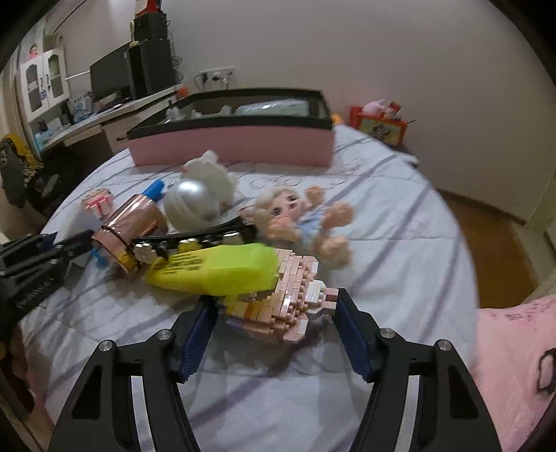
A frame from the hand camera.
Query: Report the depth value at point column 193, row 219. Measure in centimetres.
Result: 14.3 centimetres.
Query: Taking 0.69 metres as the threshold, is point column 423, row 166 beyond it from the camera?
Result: Yep.
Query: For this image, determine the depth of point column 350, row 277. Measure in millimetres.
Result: 132 millimetres.
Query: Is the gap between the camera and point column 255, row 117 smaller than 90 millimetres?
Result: Nope.
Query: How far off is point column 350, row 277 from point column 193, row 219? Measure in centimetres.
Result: 11.3 centimetres.
